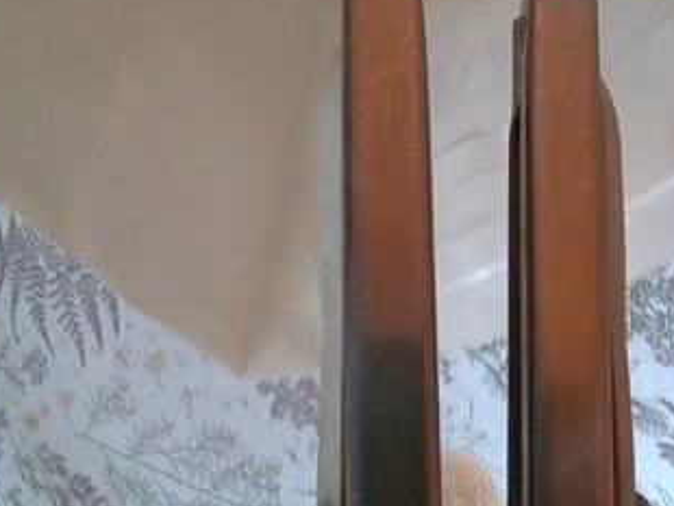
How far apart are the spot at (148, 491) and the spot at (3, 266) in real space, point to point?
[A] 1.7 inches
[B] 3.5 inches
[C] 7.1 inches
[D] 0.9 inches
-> [C] 7.1 inches
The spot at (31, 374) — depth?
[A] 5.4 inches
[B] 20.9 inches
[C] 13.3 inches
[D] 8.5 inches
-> [B] 20.9 inches
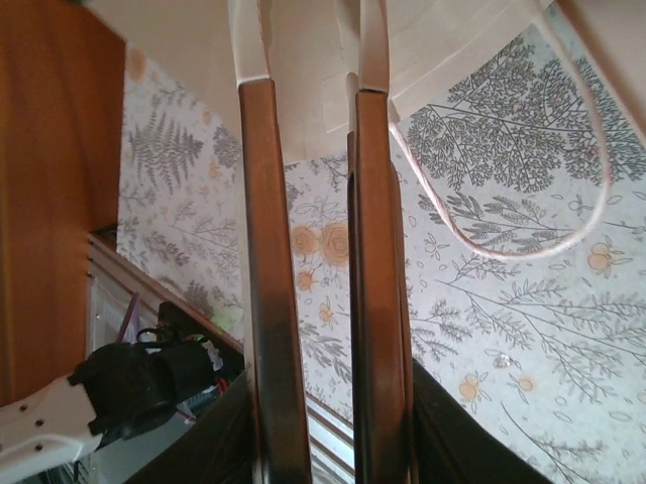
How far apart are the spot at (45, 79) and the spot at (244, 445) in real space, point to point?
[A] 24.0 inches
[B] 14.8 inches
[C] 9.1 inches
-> [A] 24.0 inches
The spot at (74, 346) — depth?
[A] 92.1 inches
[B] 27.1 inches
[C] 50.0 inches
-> [B] 27.1 inches
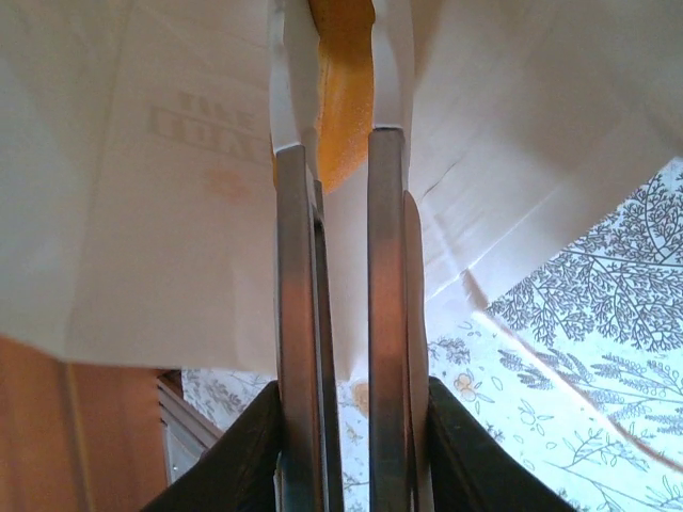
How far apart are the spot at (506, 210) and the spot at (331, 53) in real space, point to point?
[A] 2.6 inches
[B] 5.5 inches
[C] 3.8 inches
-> [B] 5.5 inches
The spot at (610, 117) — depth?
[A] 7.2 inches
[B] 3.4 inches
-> [A] 7.2 inches
